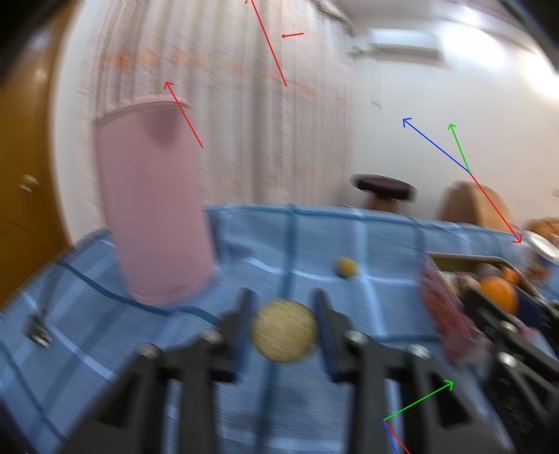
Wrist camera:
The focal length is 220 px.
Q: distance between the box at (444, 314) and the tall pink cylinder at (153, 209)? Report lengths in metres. 0.324 m
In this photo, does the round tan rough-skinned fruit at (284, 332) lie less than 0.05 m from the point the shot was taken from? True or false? false
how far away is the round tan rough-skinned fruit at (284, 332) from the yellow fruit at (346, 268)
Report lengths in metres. 0.197 m
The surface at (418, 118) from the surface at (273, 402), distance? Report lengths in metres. 2.642 m
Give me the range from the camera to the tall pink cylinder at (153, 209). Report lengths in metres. 0.185 m
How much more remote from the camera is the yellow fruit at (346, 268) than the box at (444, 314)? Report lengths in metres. 0.100 m
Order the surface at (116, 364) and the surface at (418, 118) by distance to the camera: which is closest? the surface at (116, 364)
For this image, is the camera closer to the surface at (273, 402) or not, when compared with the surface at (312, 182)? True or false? true
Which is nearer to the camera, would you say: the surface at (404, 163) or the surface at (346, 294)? the surface at (346, 294)
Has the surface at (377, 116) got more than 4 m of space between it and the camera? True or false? false
